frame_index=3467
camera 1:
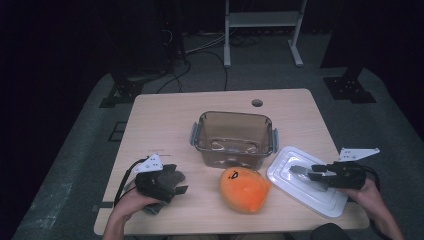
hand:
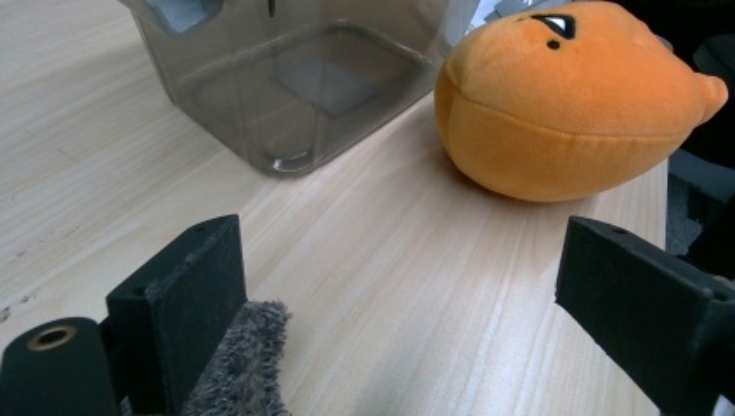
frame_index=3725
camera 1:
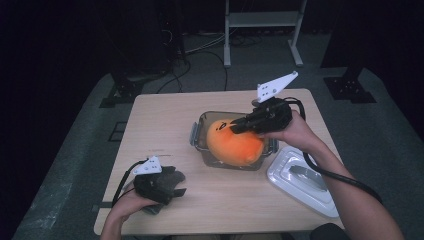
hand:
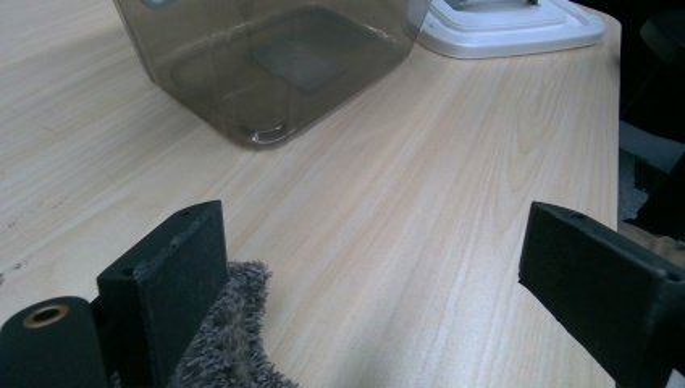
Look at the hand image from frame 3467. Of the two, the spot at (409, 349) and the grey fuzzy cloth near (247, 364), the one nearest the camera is the grey fuzzy cloth near (247, 364).
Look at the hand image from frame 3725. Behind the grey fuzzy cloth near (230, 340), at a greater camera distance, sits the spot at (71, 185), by 0.053 meters.
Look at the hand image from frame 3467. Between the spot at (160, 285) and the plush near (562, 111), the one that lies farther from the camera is the plush near (562, 111).
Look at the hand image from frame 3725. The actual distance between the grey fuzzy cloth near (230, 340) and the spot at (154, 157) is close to 0.127 meters.
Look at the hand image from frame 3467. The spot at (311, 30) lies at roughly 0.157 meters from the camera.
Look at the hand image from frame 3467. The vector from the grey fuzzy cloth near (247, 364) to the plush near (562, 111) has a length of 0.168 meters.
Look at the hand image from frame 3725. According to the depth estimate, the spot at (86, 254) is 0.166 meters from the camera.
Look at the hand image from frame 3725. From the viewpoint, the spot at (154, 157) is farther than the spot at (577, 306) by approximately 0.139 meters.
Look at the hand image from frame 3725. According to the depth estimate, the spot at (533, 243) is 0.079 meters from the camera.
